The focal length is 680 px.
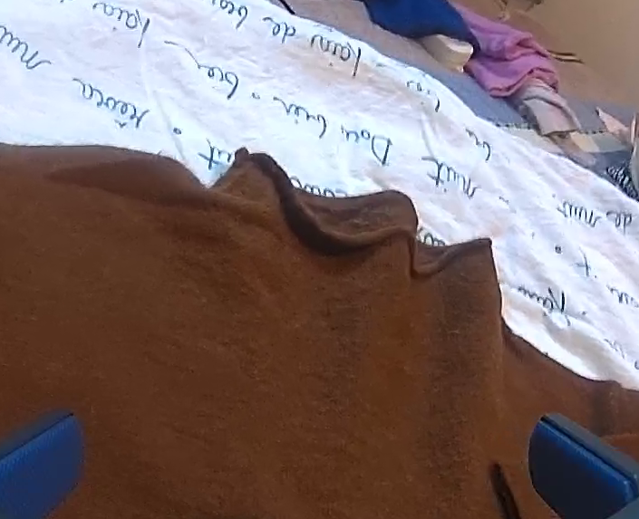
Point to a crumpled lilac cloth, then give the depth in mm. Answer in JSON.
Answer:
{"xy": [509, 60], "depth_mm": 931}

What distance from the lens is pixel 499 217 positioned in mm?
427

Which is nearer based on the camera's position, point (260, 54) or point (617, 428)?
point (617, 428)

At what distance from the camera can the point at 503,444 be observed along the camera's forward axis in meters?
0.286

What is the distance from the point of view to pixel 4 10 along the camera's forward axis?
1.007ft

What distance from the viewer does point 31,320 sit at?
0.205 metres

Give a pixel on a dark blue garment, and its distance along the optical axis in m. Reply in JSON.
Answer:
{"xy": [409, 1], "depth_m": 0.883}

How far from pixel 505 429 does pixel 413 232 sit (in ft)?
0.340

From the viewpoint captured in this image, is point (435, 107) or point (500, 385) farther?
point (435, 107)

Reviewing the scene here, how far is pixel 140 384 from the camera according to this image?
21.3 cm

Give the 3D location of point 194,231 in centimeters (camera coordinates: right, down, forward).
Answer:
(-5.1, -1.1, 27.2)

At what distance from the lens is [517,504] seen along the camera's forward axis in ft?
0.869

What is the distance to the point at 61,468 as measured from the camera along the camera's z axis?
0.398ft

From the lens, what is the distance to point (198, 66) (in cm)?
37.9

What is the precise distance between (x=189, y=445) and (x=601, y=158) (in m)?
0.960

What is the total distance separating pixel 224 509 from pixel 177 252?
107mm

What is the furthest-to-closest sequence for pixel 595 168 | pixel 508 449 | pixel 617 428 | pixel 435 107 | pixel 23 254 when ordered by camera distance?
pixel 595 168 → pixel 435 107 → pixel 617 428 → pixel 508 449 → pixel 23 254

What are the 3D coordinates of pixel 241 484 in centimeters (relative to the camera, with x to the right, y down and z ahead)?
(-2.5, 7.1, 20.6)
